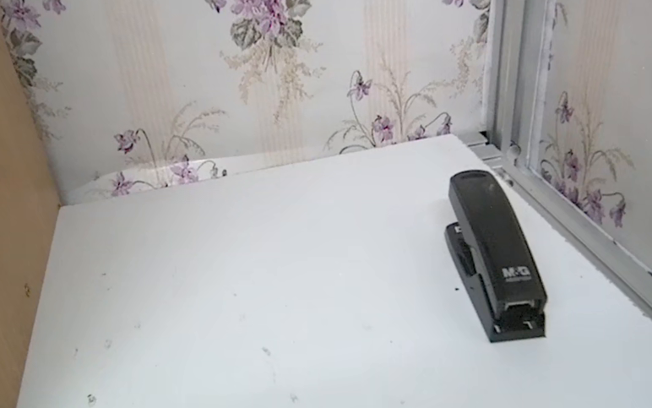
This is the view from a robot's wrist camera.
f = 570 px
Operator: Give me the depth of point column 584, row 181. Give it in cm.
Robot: Depth: 49.1 centimetres.
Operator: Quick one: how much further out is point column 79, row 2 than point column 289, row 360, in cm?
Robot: by 14.5 centimetres
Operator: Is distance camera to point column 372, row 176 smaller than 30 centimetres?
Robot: No
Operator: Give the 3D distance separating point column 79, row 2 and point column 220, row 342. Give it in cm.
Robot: Around 29.0 centimetres.
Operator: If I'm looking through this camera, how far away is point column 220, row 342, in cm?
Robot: Looks like 31.7 centimetres.
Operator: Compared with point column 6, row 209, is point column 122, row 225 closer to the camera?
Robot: No
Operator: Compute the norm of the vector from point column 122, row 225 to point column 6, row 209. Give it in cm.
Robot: Looks like 9.8 centimetres.
